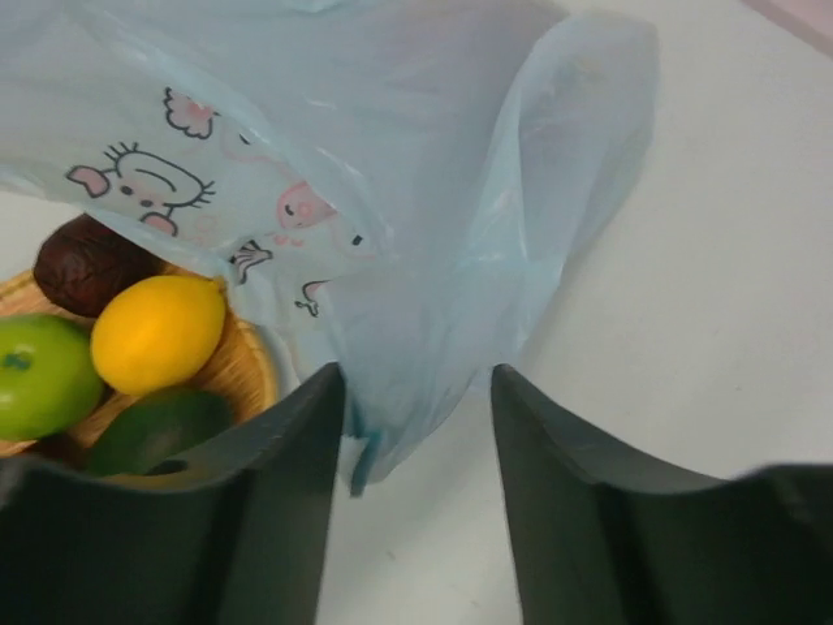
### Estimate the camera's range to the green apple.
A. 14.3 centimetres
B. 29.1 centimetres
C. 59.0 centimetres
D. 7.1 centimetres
B

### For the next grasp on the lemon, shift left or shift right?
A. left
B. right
A

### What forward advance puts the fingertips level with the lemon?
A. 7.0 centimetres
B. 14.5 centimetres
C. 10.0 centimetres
C

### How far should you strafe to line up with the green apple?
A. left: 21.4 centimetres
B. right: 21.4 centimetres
A

